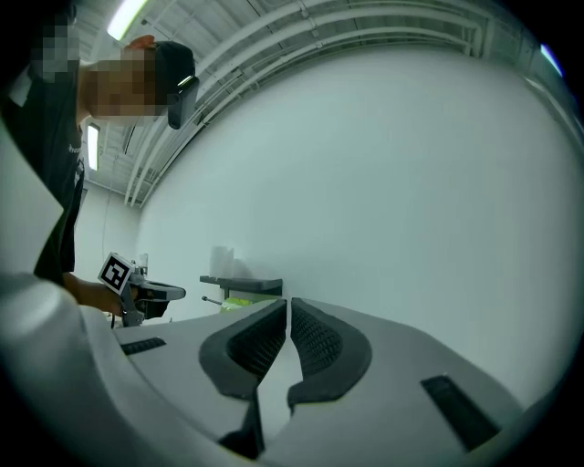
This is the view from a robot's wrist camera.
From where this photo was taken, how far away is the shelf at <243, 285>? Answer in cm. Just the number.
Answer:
32.6
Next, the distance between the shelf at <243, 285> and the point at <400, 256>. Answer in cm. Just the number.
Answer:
38.5
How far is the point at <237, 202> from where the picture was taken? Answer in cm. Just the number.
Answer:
56.2
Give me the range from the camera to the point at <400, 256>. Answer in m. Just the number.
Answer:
0.266
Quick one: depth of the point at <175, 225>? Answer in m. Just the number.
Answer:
0.873
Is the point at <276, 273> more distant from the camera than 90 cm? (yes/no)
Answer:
no
